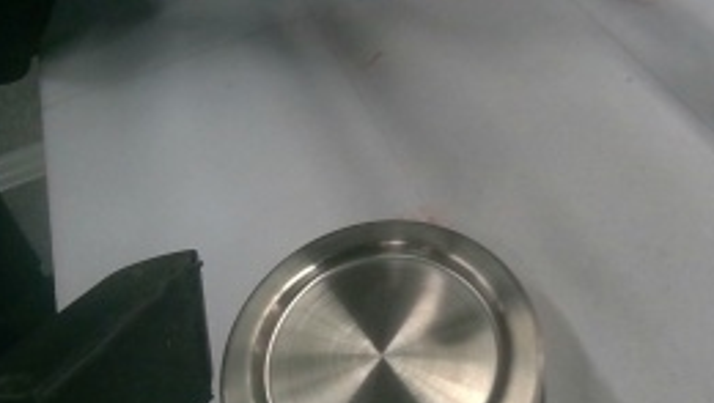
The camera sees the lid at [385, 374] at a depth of 0.128 metres.
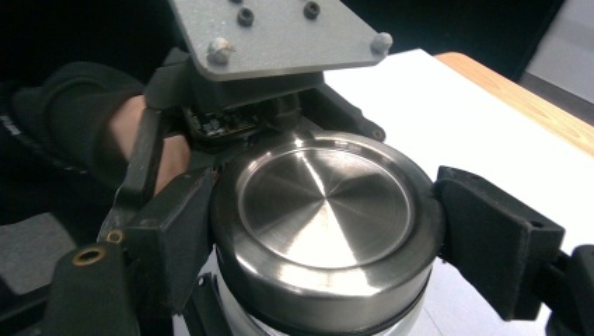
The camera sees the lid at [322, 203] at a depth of 0.084 metres.
